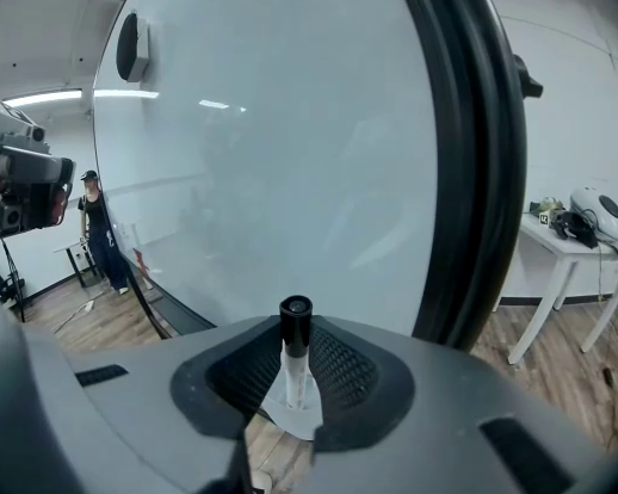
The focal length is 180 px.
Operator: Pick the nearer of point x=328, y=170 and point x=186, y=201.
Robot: point x=328, y=170
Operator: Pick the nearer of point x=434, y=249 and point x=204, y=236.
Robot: point x=434, y=249
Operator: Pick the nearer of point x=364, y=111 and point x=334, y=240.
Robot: point x=364, y=111
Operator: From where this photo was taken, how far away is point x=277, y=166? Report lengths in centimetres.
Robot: 10.8 cm
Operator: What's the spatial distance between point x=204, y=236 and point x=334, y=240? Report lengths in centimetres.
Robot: 14.5 cm
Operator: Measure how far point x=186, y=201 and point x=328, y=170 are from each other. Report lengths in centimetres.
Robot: 16.4 cm
